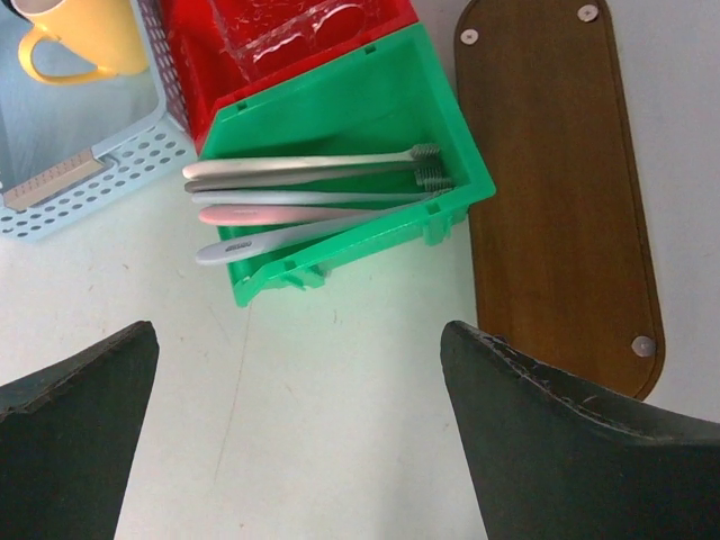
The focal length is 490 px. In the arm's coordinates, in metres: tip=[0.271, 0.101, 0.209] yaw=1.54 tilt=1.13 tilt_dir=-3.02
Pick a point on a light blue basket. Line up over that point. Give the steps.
Light blue basket: pixel (41, 149)
Where the gripper would land: (388, 356)
Gap right in the picture ~ -0.319 m
Gap up in the picture ~ 0.199 m
Picture right, in the arm's axes = (cos(yaw), sin(yaw)) = (cos(1.54), sin(1.54)) = (0.031, 1.000)
Picture up, in the arm's axes = (-sin(yaw), cos(yaw)) = (-1.000, 0.031)
Move = gap right * picture right + gap up * picture up = -0.319 * (0.031, 1.000) + 0.199 * (-1.000, 0.031) = (-0.209, -0.313) m
Target = tip + move = (0.271, 0.101) + (-0.209, -0.313) = (0.062, -0.212) m
Length of the move = sqrt((-0.209)**2 + (-0.313)**2) = 0.376 m
Lined up to begin with (within 0.02 m)? 0.376 >= 0.02, so no
